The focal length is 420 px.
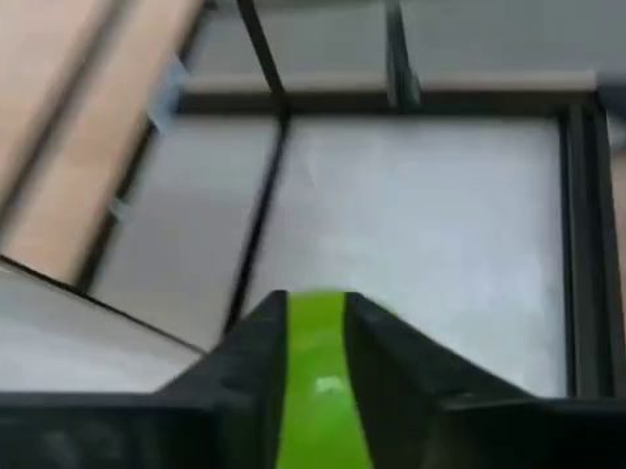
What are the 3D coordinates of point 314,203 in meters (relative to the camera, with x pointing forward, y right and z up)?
(0.334, 0.001, 0.024)

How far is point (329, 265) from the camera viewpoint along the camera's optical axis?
12.12 inches

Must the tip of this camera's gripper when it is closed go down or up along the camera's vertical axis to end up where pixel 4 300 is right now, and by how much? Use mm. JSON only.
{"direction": "down", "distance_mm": 39}

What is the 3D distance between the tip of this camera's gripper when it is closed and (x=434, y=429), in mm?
51

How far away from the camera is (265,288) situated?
30.9cm

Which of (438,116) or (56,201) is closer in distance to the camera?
(56,201)

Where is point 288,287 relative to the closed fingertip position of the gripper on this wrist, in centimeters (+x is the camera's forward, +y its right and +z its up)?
(19.6, -2.0, -1.9)

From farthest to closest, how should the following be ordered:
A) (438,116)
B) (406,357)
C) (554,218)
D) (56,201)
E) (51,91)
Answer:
(438,116) → (554,218) → (51,91) → (56,201) → (406,357)

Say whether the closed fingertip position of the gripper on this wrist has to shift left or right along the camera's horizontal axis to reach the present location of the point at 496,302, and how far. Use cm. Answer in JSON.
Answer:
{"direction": "right", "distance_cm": 11.4}

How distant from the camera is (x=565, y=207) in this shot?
0.970ft

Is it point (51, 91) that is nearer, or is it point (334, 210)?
point (51, 91)

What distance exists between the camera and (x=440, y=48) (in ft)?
1.196

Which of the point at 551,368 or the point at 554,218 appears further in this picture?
the point at 554,218

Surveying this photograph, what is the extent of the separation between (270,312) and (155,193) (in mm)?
314

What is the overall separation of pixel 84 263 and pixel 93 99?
0.087 m

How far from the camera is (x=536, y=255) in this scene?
0.286 meters

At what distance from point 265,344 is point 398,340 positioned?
2.4 centimetres

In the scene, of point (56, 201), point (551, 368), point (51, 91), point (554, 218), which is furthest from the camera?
point (554, 218)

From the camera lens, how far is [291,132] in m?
0.369

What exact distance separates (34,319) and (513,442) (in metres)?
0.390

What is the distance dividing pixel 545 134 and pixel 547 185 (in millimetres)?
43

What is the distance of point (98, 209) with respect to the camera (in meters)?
0.169

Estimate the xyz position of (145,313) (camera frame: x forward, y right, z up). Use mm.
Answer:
(318, -130, -61)

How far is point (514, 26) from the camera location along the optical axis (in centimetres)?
36.8

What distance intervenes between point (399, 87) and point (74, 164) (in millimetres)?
244

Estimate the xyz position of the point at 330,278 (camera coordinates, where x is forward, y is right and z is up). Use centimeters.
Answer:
(30.4, 1.2, -3.1)

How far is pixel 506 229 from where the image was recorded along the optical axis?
11.71 inches
